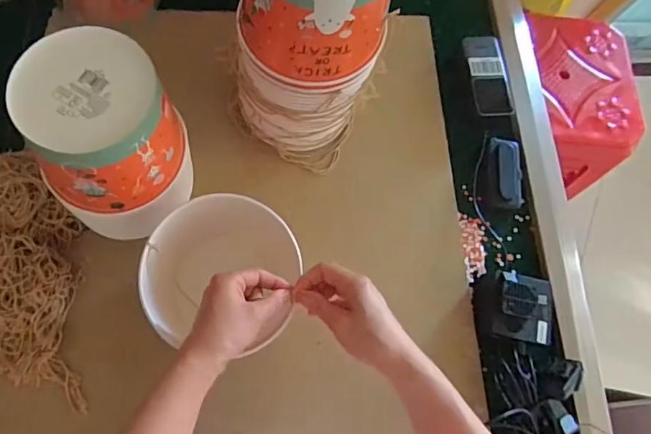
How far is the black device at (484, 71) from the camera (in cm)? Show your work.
Endpoints: (479, 36), (496, 116)
Actual size: about 12.1 cm
Apparent size = sqrt((496 - 479)^2 + (116 - 36)^2) = 82 px
Focal length: about 480 px
Depth = focal length * actual size / apparent size = 480 * 12.1 / 82 = 70.8 cm
